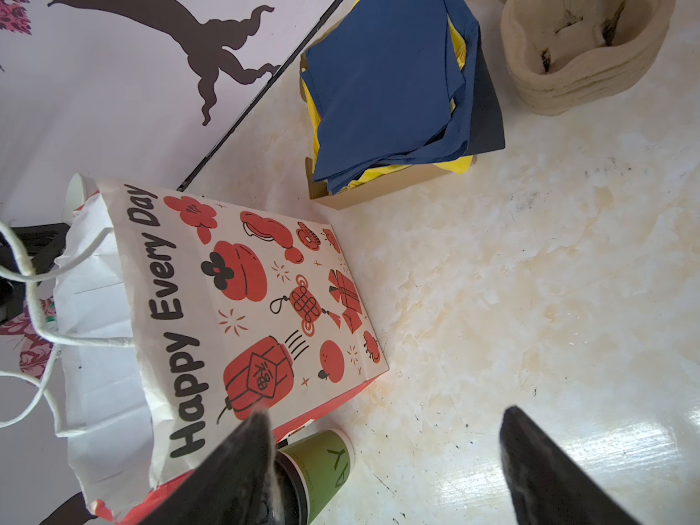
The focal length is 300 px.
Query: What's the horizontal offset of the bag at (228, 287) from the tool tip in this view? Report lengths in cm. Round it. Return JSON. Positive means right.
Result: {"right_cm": -12}
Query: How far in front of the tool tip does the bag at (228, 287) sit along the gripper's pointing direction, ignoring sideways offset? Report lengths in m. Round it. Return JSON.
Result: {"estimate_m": 0.14}
